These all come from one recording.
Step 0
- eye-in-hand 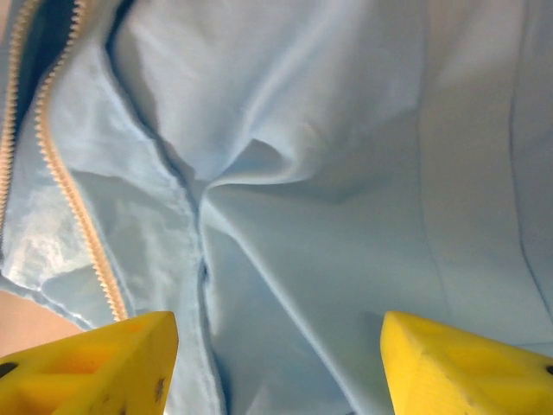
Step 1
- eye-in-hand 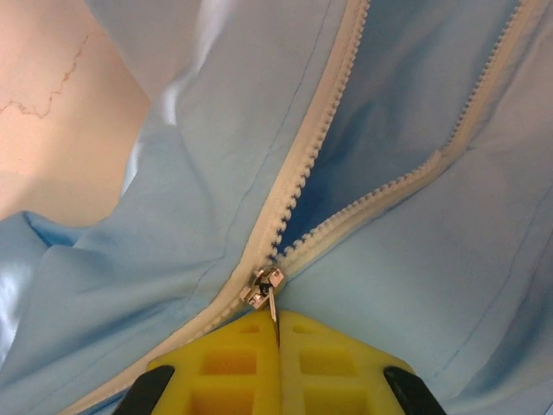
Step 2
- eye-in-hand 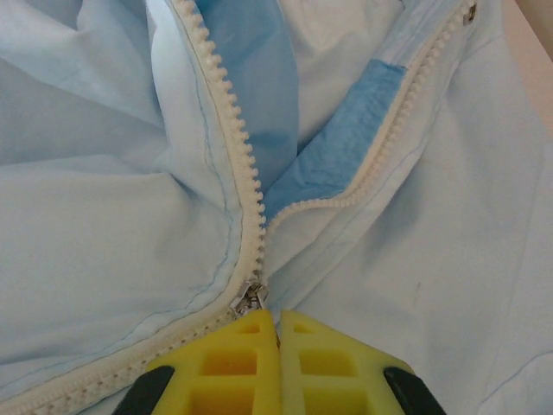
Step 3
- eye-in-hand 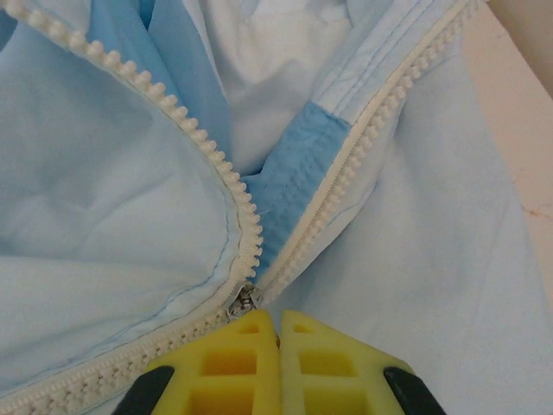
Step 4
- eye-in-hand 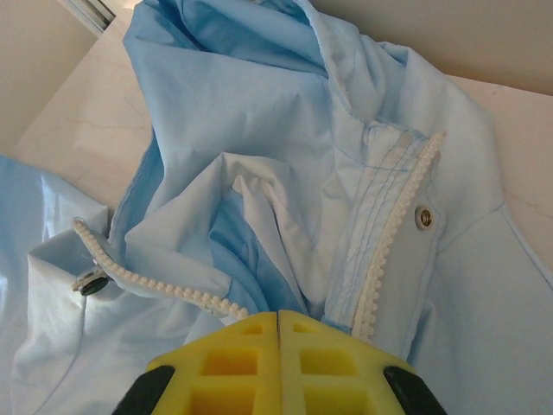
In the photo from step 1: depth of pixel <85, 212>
27.6 centimeters.

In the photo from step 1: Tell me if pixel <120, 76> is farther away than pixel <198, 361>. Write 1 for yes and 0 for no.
1

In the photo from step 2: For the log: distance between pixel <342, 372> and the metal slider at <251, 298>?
5.6 centimeters.

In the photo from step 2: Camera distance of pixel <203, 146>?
12.1 centimeters.

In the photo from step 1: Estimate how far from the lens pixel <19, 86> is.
31.5 centimeters.

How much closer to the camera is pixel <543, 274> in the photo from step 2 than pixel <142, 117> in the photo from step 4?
15.9 centimeters.

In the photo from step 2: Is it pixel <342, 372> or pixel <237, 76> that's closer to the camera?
Pixel <342, 372>.

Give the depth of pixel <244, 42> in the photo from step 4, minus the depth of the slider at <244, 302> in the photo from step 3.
13.2 centimeters.

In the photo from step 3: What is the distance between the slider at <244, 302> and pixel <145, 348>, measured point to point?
3.7 centimeters.

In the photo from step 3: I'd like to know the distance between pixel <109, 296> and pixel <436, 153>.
17.2 centimeters.

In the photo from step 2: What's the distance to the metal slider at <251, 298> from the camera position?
12.4 centimeters.

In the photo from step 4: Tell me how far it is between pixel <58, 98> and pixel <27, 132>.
6.7 centimeters.

